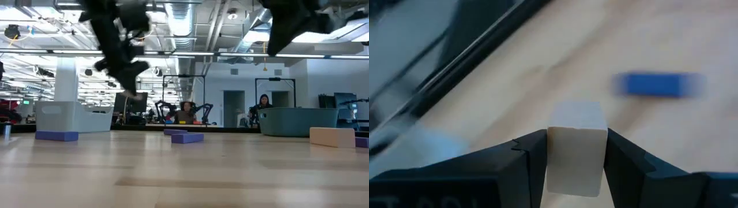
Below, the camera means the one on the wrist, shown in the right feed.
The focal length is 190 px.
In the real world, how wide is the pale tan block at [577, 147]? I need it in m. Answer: 0.029
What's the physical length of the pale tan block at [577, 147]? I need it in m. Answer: 0.053
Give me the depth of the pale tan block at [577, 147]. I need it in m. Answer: 0.093
